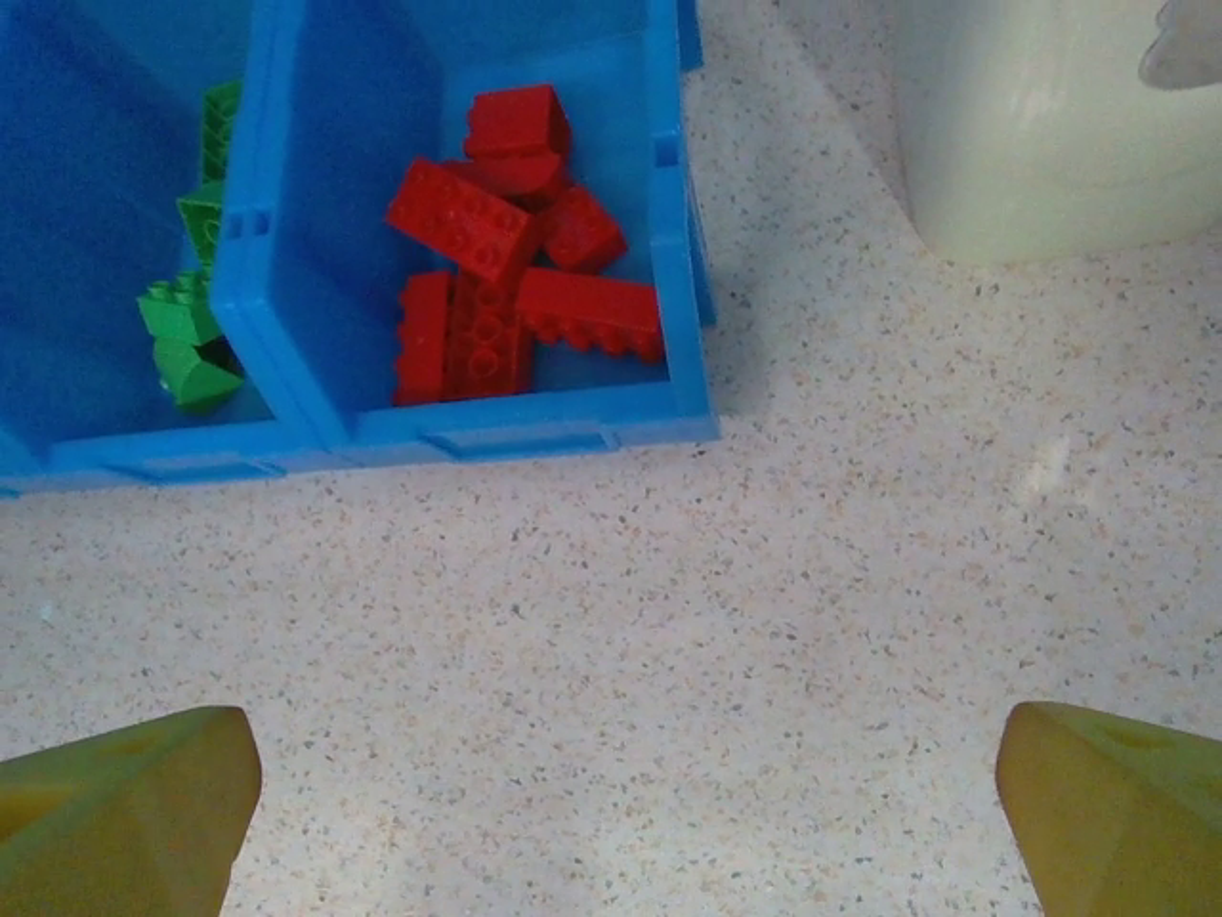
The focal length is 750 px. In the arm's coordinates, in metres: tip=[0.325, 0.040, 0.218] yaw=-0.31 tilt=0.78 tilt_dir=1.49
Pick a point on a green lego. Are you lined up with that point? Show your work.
Green lego: pixel (201, 209)
Where the gripper would land if lowered straight down: (743, 709)
Offset right in the picture ≈ -0.240 m
Offset up in the picture ≈ 0.229 m
Picture right, in the arm's axes = (cos(yaw), sin(yaw)) = (cos(-0.31), sin(-0.31)) = (0.952, -0.305)
Picture up, in the arm's axes = (-sin(yaw), cos(yaw)) = (0.305, 0.952)
Move = offset right × picture right + offset up × picture up = -0.240 × (0.952, -0.305) + 0.229 × (0.305, 0.952) = (-0.159, 0.291) m
New position = tip + move = (0.325, 0.040) + (-0.159, 0.291) = (0.166, 0.331) m
Distance to move = √((-0.159)² + 0.291²) = 0.332 m
Lined up (within 0.02 m)? 0.332 ≥ 0.02, so no
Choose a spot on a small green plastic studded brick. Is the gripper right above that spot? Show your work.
Small green plastic studded brick: pixel (176, 314)
Where the gripper would land if lowered straight down: (743, 709)
Offset right in the picture ≈ -0.245 m
Offset up in the picture ≈ 0.175 m
Picture right, in the arm's axes = (cos(yaw), sin(yaw)) = (cos(-0.31), sin(-0.31)) = (0.952, -0.305)
Picture up, in the arm's axes = (-sin(yaw), cos(yaw)) = (0.305, 0.952)
Move = offset right × picture right + offset up × picture up = -0.245 × (0.952, -0.305) + 0.175 × (0.305, 0.952) = (-0.180, 0.241) m
New position = tip + move = (0.325, 0.040) + (-0.180, 0.241) = (0.145, 0.281) m
Distance to move = √((-0.180)² + 0.241²) = 0.301 m
Lined up (within 0.02 m)? 0.301 ≥ 0.02, so no
